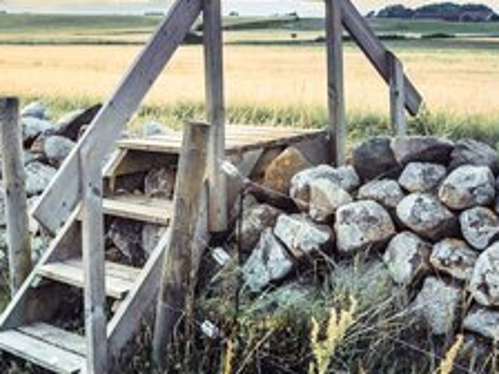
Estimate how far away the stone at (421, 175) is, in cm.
541.4
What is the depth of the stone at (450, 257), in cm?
494.1
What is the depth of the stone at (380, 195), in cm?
549.6
